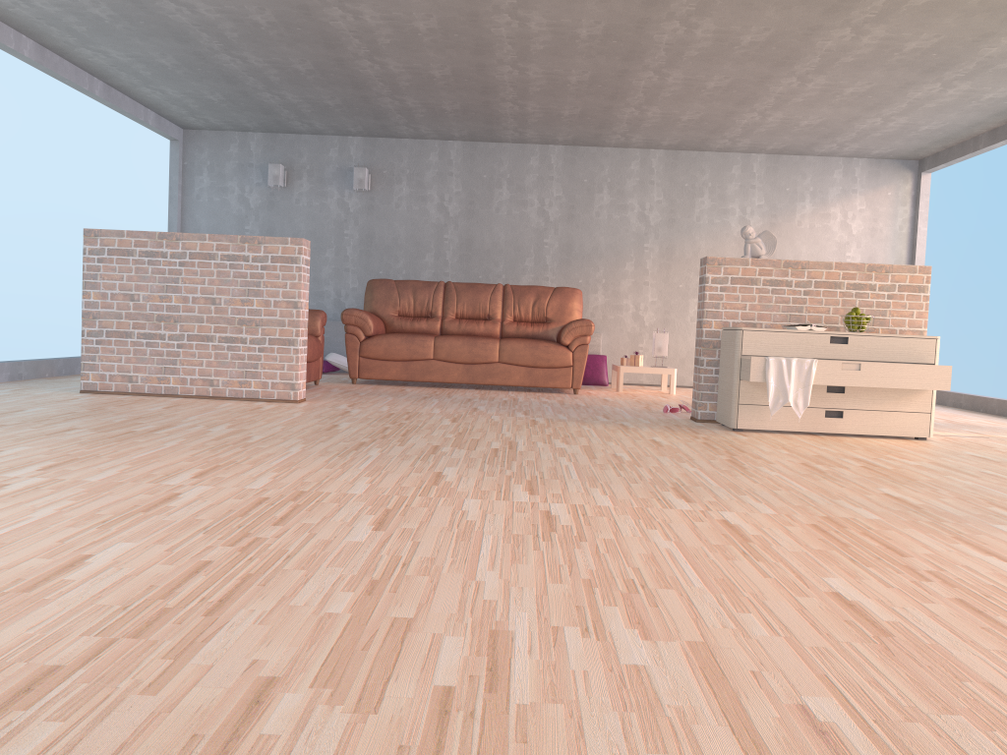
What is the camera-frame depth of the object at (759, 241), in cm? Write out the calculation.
Opposite edges: (741, 237), (775, 237)
True size parallel to the image plane ≈ 21.4 cm
Apparent size = 775 - 741 = 34 px
Focal length ≈ 870 px
Depth = focal length × true size / apparent size = 870 × 21.4 / 34 = 547.6 cm
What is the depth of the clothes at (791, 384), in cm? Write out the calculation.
Opposite edges: (800, 358), (800, 419)
True size parallel to the image plane ≈ 34.1 cm
Apparent size = 419 - 358 = 61 px
Depth = focal length × true size / apparent size = 870 × 34.1 / 61 = 486.3 cm
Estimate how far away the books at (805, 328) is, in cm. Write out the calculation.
Opposite edges: (783, 327), (827, 328)
True size parallel to the image plane ≈ 26.0 cm
Apparent size = √((827 - 783)² + (328 - 327)²) = 44 px
Depth = focal length × true size / apparent size = 870 × 26.0 / 44 = 514.1 cm
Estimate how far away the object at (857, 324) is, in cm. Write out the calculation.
Opposite edges: (843, 322), (871, 322)
True size parallel to the image plane ≈ 17.2 cm
Apparent size = 871 - 843 = 28 px
Depth = focal length × true size / apparent size = 870 × 17.2 / 28 = 534.4 cm
